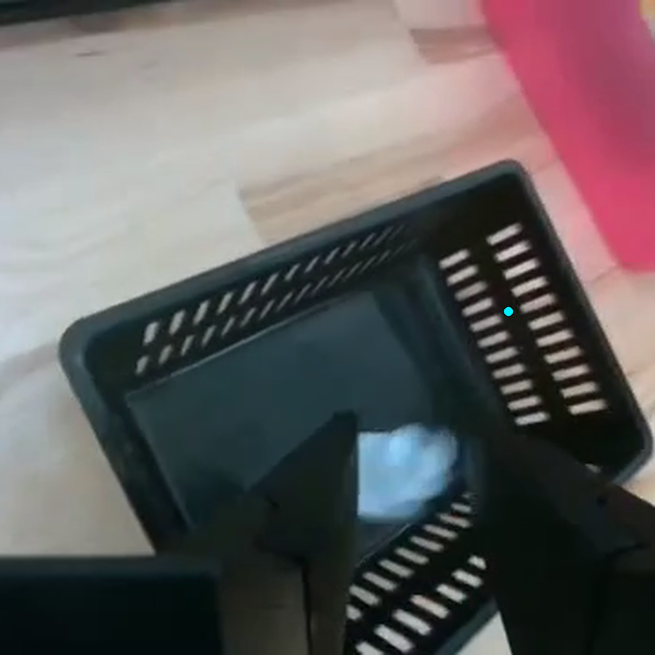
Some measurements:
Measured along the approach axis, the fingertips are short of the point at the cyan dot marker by 11.4 cm.
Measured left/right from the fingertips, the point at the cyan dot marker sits 4.3 cm right.
